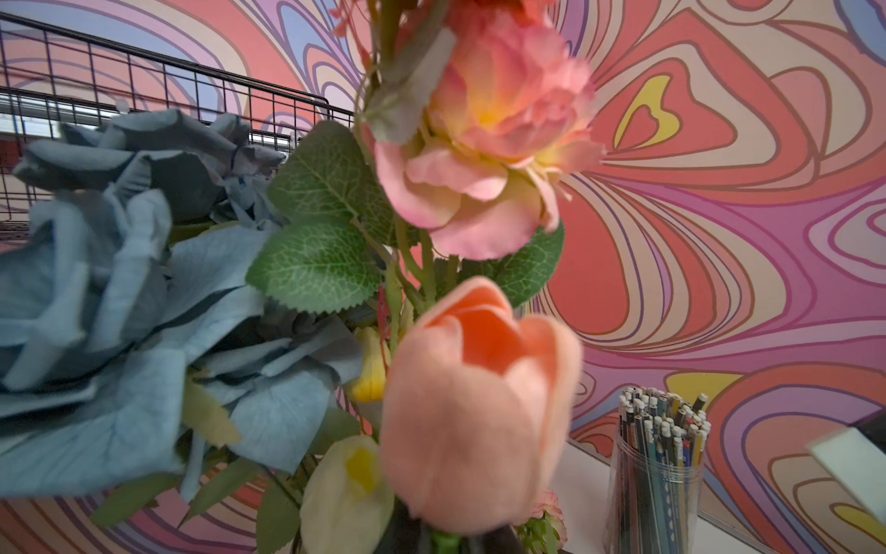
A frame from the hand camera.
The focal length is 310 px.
Work out how the tool tip must move in its own frame to touch the pink tulip @ (475, 441). Tell me briefly. Should be 5 millimeters to the right, 37 millimeters up and 25 millimeters back.
